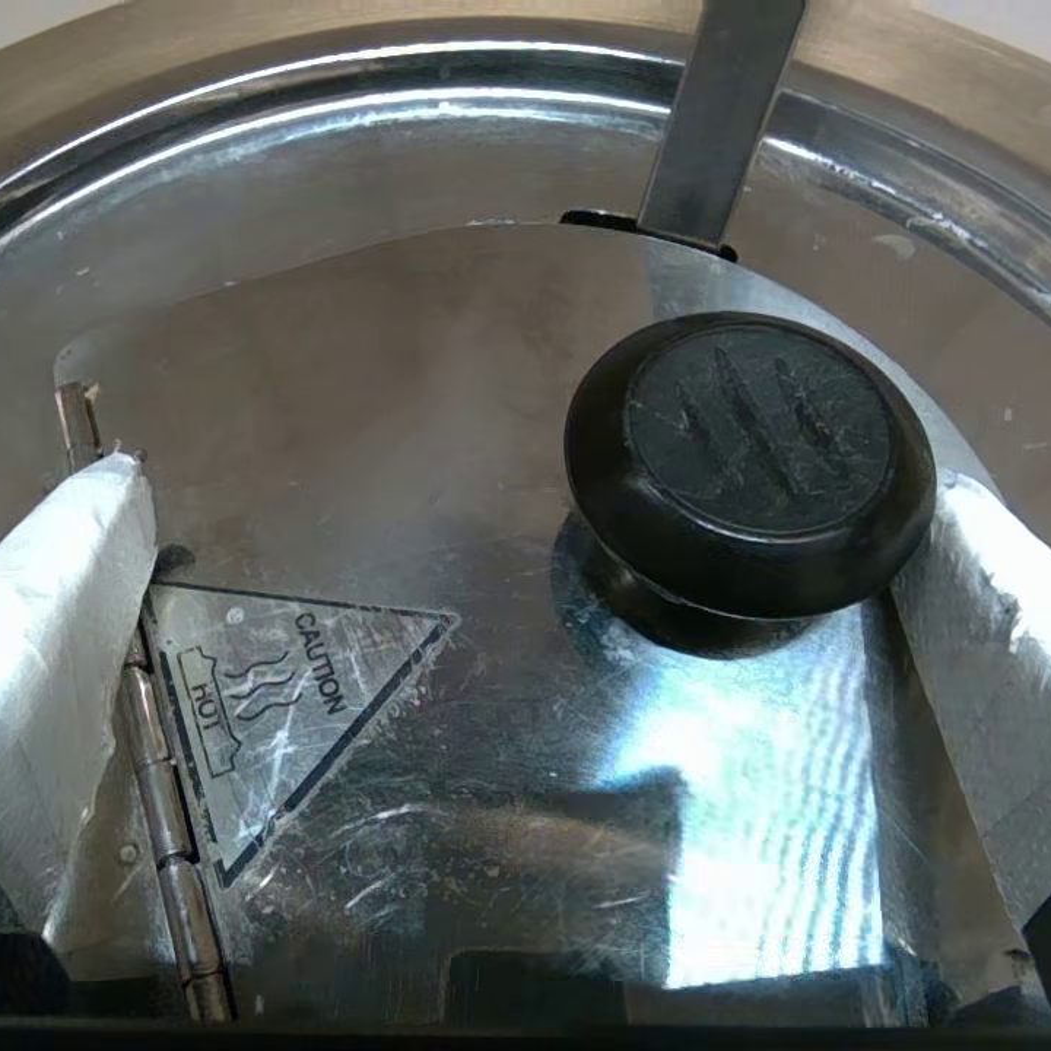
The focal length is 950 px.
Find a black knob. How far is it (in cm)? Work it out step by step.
Position in the image: (749, 457)
Edge pixels: (567, 465), (932, 465)
Size in the image = 932 - 567 = 365 px
True size ≈ 3.4 cm
Depth = focal length · true size / size in the image = 950 · 3.4 / 365 = 8.8 cm
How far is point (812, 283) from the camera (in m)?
0.154
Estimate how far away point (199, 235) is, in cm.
16.4
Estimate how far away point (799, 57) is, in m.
0.174
